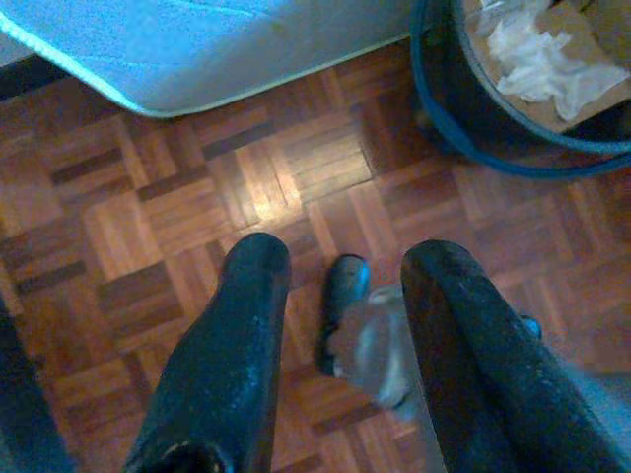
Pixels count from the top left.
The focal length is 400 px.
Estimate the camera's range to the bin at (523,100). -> ~43.4 cm
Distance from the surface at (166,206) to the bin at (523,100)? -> ~51.3 cm
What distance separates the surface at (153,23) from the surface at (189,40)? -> ~4.7 cm
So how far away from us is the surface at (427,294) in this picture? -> ~8.7 cm
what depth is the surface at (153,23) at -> ~34.4 cm
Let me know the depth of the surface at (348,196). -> ~62.4 cm
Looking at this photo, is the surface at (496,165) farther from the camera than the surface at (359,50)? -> no
